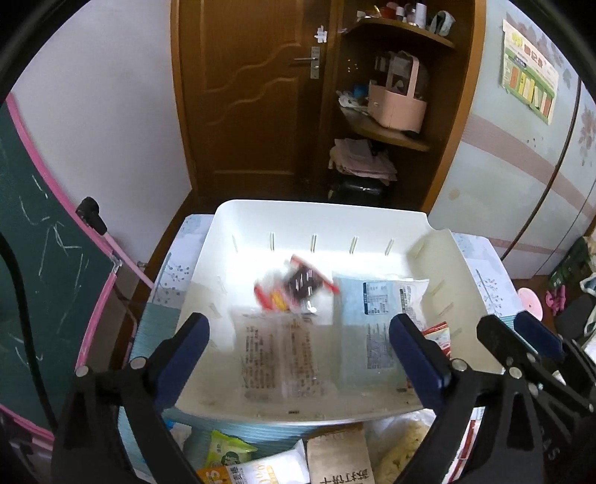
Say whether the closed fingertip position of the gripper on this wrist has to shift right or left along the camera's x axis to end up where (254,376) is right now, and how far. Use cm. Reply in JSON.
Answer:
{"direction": "left", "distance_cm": 3.8}

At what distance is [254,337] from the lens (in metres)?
0.212

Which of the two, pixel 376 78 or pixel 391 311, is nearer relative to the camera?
pixel 391 311

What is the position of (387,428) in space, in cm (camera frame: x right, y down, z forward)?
(10.0, 19.4, 18.1)

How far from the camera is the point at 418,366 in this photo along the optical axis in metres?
0.075

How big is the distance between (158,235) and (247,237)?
1.084 meters

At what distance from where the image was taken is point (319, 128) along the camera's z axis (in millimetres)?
1169

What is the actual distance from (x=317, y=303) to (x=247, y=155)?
1.286 metres

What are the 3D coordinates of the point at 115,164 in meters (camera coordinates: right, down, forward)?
(-0.762, -0.369, 0.686)

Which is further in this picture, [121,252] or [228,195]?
[228,195]

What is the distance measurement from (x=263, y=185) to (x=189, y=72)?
912mm

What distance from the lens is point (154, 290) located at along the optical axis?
0.283 m

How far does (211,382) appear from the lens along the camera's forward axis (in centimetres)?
20.4

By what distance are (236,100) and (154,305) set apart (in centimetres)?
123.2

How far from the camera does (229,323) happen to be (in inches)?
10.39

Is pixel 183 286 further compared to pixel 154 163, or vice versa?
pixel 154 163

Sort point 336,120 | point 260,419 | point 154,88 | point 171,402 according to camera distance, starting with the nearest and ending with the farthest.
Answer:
point 171,402 → point 260,419 → point 154,88 → point 336,120

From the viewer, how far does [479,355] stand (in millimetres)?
174

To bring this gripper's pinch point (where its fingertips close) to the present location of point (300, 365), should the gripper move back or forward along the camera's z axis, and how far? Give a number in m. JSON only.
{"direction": "forward", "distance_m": 0.062}

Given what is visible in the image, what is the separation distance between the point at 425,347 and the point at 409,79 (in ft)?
2.876

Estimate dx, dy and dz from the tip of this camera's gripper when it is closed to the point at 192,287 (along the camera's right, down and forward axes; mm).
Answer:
(-96, -2, 66)

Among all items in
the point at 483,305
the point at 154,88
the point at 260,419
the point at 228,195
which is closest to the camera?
the point at 260,419

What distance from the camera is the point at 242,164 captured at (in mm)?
1375

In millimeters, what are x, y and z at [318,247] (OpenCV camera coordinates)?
(33, -7, 339)

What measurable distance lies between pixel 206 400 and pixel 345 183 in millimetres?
999

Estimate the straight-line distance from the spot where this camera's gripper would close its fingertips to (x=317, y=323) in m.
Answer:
0.150

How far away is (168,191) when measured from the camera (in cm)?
117.2
